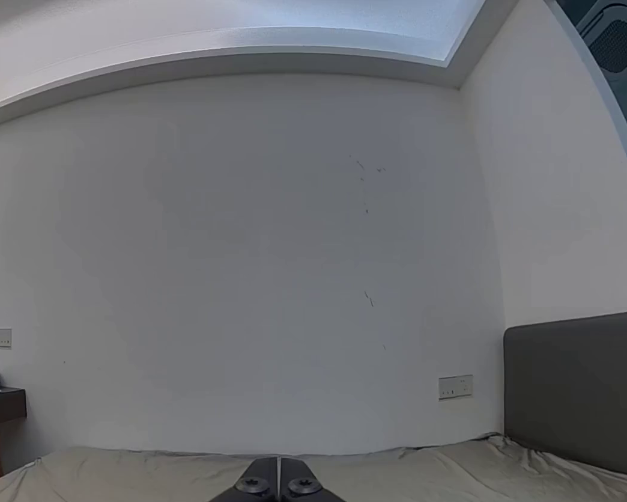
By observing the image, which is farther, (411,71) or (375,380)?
(411,71)

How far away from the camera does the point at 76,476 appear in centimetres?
78.8

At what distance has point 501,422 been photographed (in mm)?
1318

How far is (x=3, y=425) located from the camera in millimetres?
1059

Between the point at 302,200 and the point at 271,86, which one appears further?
the point at 271,86

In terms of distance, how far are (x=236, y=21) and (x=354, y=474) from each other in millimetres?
2313

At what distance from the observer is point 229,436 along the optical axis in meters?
1.205

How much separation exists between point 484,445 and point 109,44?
9.454 ft

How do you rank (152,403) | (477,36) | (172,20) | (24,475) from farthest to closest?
(172,20) → (477,36) → (152,403) → (24,475)

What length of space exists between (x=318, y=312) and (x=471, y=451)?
867 millimetres

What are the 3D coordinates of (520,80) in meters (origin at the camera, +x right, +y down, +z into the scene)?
(0.946, -0.812, 1.287)

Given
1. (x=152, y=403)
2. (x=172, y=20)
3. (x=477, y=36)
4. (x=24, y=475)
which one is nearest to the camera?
(x=24, y=475)

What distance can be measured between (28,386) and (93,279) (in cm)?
63.8

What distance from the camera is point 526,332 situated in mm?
1235

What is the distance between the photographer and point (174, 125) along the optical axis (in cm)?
157.1

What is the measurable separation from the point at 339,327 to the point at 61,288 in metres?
1.282

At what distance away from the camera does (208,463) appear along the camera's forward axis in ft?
3.517

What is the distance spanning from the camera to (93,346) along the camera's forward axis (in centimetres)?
124.1

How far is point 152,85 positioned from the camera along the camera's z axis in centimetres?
163.7

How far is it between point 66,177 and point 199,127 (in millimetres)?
741

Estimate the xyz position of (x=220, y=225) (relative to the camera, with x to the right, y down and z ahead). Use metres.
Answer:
(-0.400, -0.116, 1.446)

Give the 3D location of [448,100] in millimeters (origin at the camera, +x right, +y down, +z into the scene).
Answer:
(781, -885, 1795)

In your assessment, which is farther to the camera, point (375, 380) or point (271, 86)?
point (271, 86)
